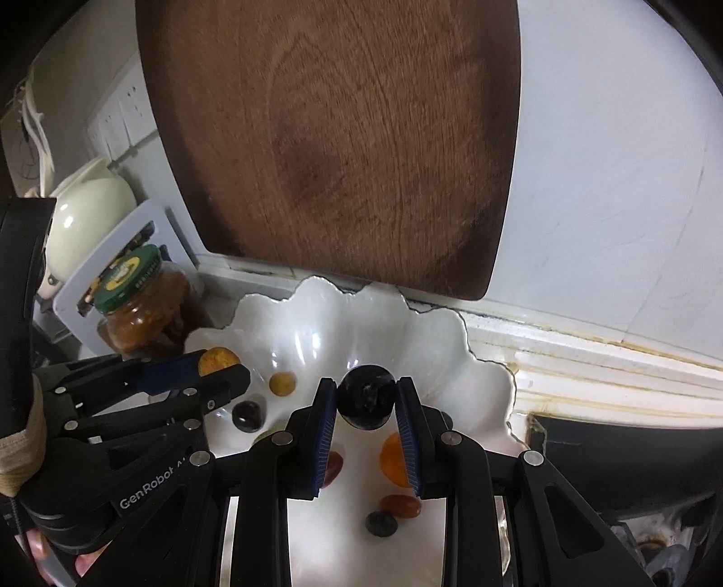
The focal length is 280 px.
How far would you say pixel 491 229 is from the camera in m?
0.13

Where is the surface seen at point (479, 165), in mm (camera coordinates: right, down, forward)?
(54, -69, 111)

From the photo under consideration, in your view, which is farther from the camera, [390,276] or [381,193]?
[390,276]

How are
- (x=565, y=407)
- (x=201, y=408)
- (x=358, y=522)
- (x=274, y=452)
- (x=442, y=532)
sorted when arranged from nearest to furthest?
(x=274, y=452), (x=201, y=408), (x=442, y=532), (x=358, y=522), (x=565, y=407)

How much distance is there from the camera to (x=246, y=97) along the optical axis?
12.0 cm

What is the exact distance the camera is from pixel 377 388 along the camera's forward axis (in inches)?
4.44

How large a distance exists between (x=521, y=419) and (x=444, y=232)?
0.17 meters

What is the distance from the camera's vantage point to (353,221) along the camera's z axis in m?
0.17

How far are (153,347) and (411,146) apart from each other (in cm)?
24.9

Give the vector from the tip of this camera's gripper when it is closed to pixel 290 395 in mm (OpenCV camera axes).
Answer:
(-69, 40, 108)

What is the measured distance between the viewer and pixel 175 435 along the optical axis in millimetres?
74

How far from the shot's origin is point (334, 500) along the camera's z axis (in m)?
0.17

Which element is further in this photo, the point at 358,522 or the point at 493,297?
the point at 493,297

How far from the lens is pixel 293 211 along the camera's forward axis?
17.8 cm

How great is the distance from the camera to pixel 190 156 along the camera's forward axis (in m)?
0.17

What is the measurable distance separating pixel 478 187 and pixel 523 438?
0.20 metres

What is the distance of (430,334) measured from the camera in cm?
21.5

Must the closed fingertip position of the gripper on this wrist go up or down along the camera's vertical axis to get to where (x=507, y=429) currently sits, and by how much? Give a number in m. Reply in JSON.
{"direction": "down", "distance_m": 0.038}

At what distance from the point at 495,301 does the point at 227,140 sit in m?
0.24

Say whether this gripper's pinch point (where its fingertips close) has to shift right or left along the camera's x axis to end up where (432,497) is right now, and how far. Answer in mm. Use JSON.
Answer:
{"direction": "right", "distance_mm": 18}

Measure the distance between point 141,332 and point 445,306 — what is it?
0.872ft

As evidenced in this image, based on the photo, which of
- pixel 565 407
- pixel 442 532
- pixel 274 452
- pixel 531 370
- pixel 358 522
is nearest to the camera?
pixel 274 452

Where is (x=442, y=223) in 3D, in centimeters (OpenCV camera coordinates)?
(4.2, -4.8, 14.3)

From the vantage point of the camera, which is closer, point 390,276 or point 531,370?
point 390,276

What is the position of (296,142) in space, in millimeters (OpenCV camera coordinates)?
(-40, -98, 138)

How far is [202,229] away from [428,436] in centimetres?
26.3

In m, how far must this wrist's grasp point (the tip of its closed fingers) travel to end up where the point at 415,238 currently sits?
0.09
